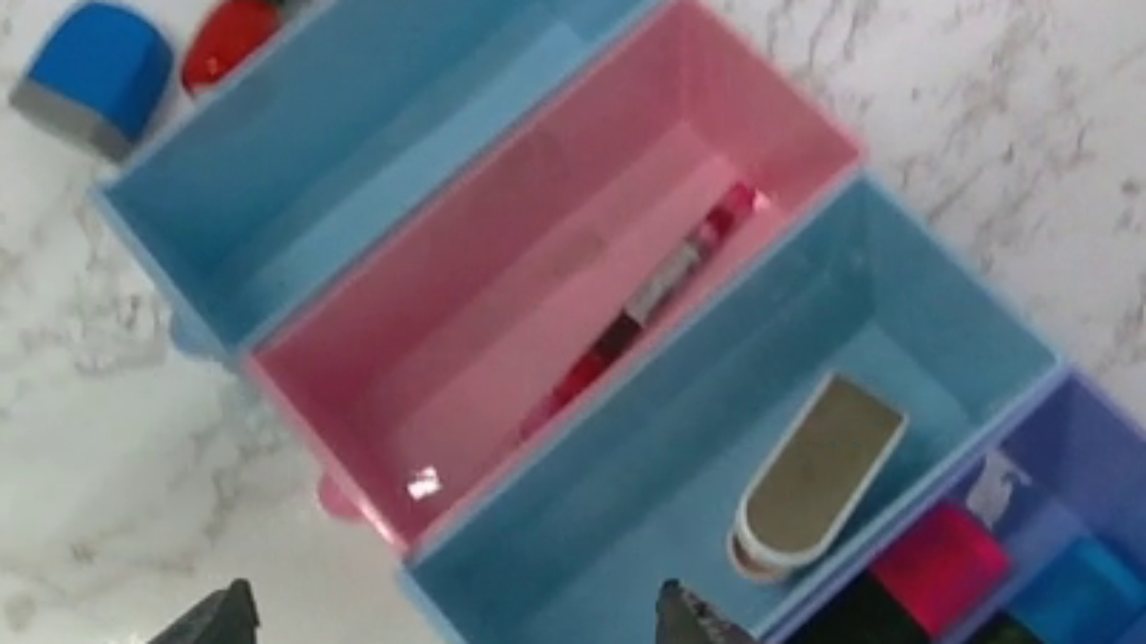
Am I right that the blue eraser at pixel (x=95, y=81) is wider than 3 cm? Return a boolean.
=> True
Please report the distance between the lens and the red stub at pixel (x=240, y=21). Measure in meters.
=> 0.385 m
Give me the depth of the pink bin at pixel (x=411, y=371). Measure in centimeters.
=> 37.6 cm
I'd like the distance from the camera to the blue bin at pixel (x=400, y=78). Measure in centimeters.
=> 38.4 cm
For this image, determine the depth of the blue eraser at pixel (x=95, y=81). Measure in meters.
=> 0.399 m
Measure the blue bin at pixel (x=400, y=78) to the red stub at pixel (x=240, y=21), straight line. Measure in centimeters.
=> 5.9 cm
